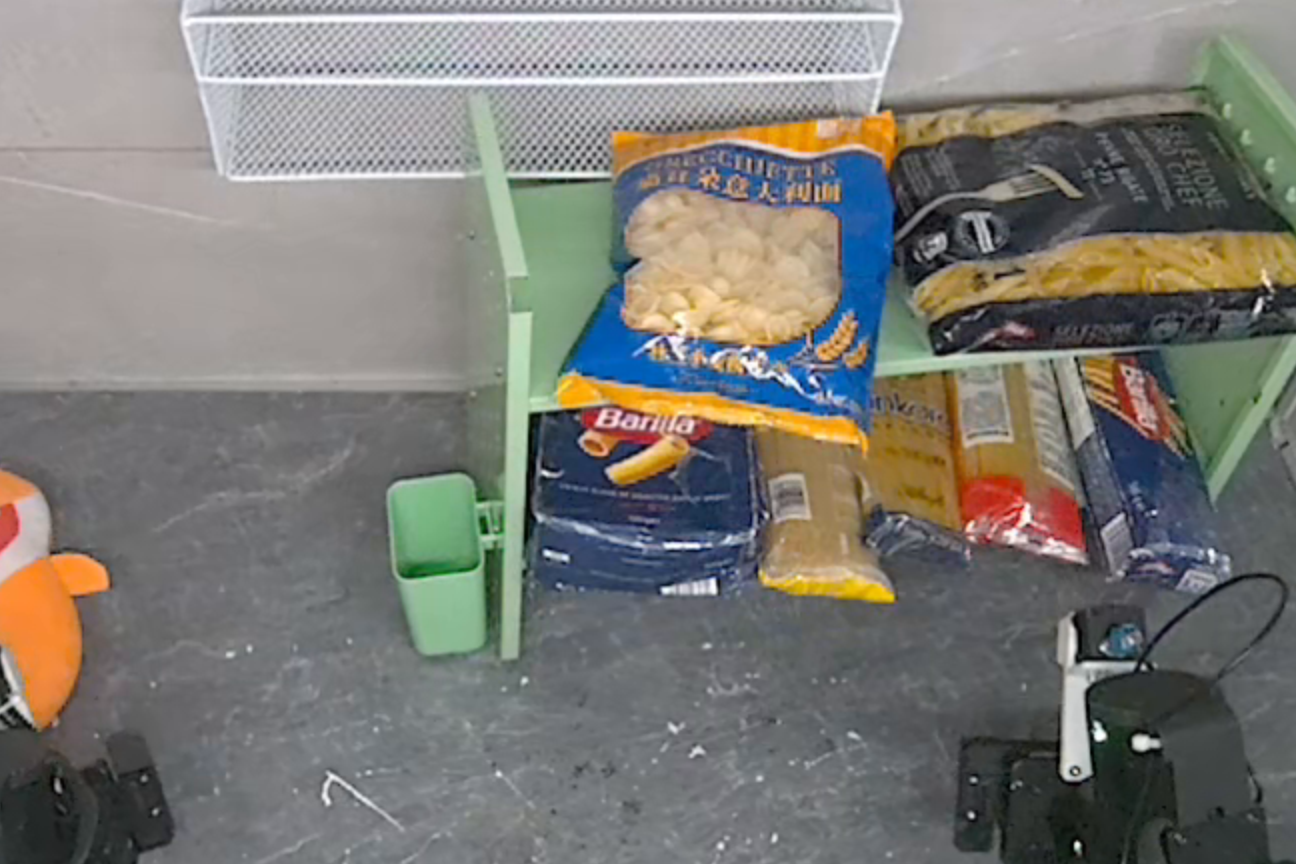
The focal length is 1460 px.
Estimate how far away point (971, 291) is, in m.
0.84
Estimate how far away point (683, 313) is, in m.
0.81
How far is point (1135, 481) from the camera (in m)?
0.95
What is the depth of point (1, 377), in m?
1.28
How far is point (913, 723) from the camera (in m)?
1.03
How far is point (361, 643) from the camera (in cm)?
106.8
